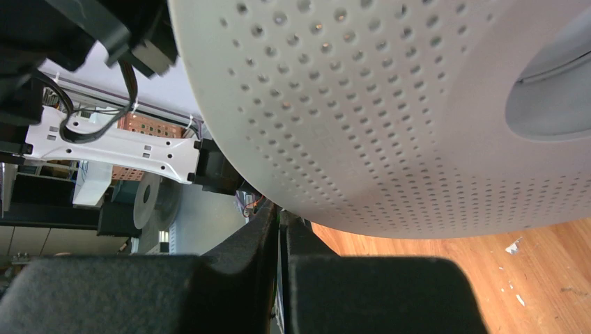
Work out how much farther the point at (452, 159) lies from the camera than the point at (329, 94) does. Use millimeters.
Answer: 23
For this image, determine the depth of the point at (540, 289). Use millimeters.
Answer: 242
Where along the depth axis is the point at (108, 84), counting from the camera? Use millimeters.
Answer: 669
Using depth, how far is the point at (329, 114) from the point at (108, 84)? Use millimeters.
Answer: 753
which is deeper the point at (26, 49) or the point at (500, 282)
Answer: point at (500, 282)
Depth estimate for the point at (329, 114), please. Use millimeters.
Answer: 70
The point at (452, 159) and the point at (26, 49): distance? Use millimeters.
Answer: 138
